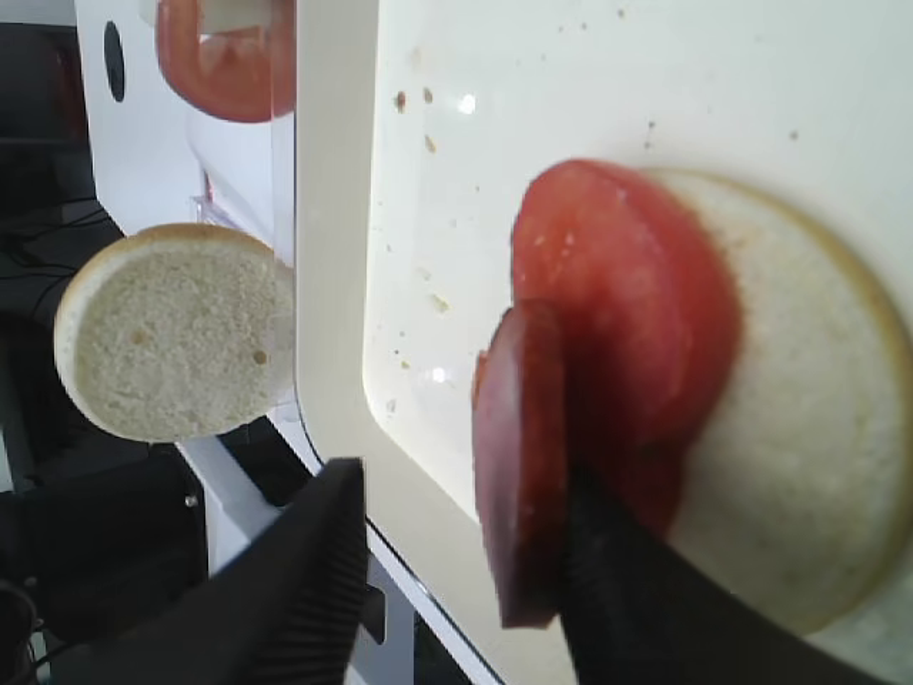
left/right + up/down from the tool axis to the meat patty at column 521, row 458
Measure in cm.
right by 0.9 cm and up by 1.7 cm
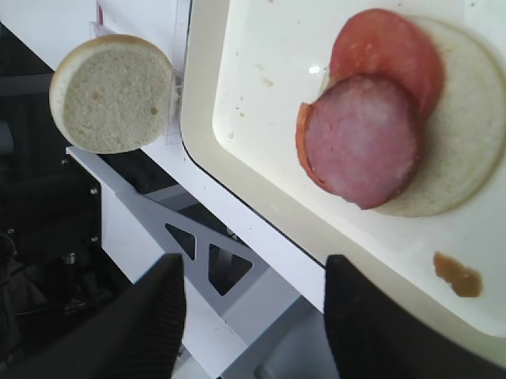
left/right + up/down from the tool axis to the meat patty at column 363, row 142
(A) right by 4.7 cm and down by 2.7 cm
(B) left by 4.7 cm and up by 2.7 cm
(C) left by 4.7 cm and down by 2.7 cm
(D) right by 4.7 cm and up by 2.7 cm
(D) right by 4.7 cm and up by 2.7 cm
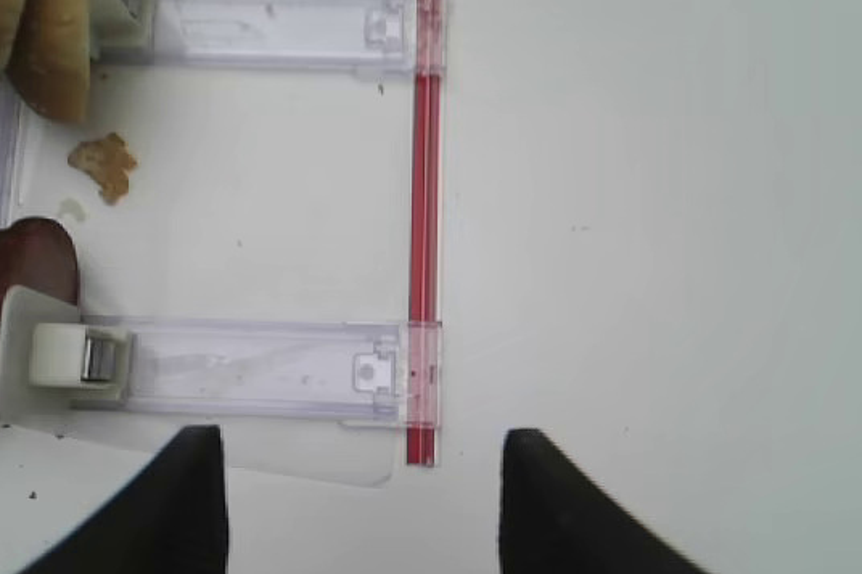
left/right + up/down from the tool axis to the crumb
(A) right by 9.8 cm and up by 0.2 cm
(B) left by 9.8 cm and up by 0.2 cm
(B) left by 9.8 cm and up by 0.2 cm
